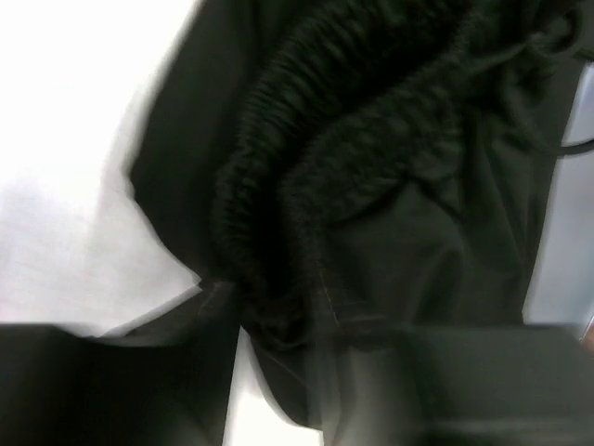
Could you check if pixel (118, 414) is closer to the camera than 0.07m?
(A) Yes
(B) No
A
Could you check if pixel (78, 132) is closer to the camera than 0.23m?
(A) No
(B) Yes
B
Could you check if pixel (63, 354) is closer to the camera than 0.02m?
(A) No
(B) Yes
A
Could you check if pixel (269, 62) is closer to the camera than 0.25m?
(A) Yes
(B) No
A
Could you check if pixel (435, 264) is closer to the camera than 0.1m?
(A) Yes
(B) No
B
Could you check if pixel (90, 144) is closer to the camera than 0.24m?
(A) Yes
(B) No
A
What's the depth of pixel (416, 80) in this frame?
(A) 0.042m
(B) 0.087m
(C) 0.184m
C
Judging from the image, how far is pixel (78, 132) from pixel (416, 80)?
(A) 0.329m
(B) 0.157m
B
